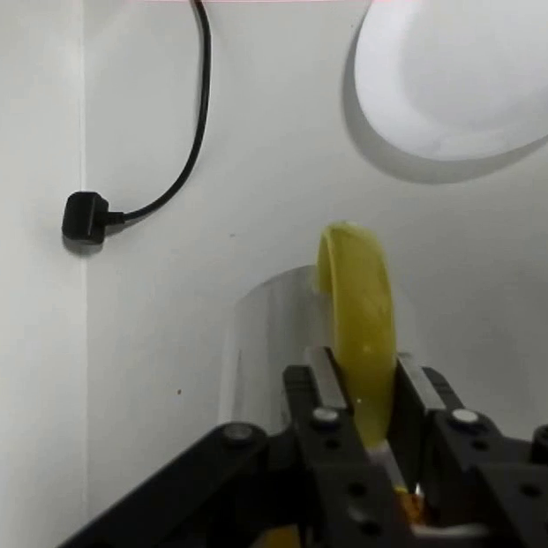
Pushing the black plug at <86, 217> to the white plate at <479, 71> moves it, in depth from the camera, closer
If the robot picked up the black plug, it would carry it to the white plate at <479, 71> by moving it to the right in the frame.
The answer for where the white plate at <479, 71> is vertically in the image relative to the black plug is up.
